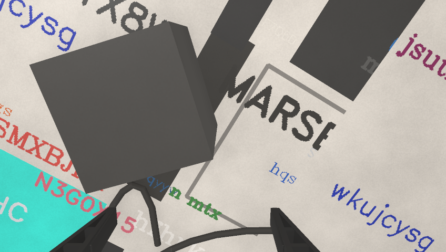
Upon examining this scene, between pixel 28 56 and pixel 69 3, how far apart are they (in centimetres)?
3.8

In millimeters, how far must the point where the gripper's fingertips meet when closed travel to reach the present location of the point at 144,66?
59

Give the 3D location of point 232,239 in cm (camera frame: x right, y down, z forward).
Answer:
(0.6, 7.2, 20.7)

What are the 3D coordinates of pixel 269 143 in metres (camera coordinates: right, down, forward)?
(0.027, 0.011, 0.190)

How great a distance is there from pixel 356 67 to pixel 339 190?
0.242ft

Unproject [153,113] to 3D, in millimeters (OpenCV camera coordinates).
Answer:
(-27, -5, 129)

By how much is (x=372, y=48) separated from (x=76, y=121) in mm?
152

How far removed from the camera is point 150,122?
13.0 centimetres

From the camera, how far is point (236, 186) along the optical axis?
0.198 meters

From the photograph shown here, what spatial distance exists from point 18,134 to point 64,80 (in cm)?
9.1

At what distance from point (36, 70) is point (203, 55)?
83 mm

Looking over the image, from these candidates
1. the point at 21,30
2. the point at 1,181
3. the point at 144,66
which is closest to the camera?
the point at 144,66

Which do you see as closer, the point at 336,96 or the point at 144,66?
the point at 144,66

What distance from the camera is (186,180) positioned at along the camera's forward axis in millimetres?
197

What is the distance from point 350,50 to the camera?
0.176 metres

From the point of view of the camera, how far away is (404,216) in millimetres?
201

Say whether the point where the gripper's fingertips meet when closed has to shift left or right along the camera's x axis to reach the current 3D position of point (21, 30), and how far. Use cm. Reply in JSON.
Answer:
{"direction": "left", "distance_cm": 9.8}

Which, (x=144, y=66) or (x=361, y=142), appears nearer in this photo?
(x=144, y=66)

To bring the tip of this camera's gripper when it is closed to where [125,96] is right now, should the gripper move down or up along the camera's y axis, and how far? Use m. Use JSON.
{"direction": "up", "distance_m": 0.045}

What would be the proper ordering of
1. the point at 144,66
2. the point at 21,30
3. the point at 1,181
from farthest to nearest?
the point at 1,181 → the point at 21,30 → the point at 144,66

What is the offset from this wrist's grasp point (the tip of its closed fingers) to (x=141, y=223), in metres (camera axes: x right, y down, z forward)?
(-0.041, 0.028, 0.085)

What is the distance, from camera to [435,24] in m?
0.172

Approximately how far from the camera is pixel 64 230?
8.16 inches

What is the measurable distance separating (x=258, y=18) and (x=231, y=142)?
70 millimetres

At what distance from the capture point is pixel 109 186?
13.7 cm

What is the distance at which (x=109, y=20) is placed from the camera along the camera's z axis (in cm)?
17.4
